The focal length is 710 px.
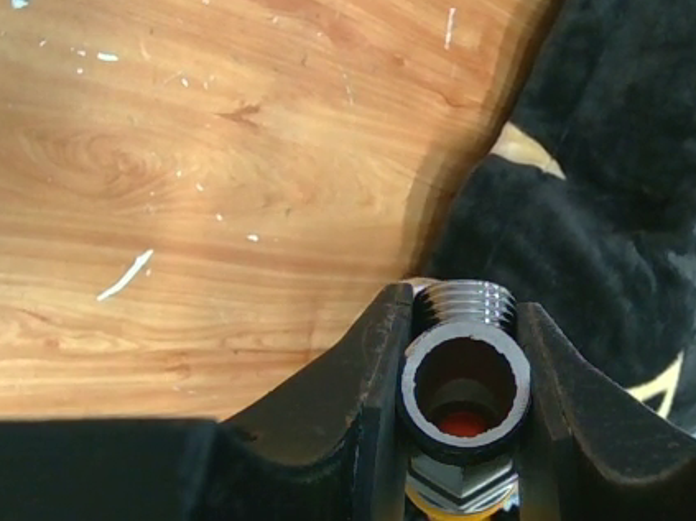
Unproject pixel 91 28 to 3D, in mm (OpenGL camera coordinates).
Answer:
(-109, 101, -325)

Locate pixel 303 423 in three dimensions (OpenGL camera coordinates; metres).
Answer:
(-0.005, -0.018, -0.084)

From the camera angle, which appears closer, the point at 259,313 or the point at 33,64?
the point at 33,64

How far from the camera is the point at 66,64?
32.4cm

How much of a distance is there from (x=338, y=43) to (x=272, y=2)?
0.159 feet

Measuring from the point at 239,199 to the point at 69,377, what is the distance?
0.394 ft

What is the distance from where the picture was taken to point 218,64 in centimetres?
36.6

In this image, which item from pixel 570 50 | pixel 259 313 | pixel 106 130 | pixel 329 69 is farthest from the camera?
pixel 570 50

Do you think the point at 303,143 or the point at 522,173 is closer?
the point at 303,143

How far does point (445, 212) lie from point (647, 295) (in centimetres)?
15.8

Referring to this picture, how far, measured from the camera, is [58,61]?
32.2 centimetres

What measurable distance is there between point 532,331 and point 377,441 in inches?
1.61

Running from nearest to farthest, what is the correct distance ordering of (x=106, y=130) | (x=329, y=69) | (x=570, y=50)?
(x=106, y=130) → (x=329, y=69) → (x=570, y=50)

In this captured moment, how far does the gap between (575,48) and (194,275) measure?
288mm

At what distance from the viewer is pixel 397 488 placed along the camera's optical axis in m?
0.12

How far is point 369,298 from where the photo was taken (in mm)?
491

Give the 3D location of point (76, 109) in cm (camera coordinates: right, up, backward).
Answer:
(-11.7, 6.7, -33.3)

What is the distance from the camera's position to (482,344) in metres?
0.12

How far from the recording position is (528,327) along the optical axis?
0.398ft

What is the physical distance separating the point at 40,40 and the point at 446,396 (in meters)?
0.26

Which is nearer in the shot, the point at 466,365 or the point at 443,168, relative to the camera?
the point at 466,365

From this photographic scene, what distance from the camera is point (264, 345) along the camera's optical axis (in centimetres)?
44.6

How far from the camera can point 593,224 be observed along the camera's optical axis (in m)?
0.43
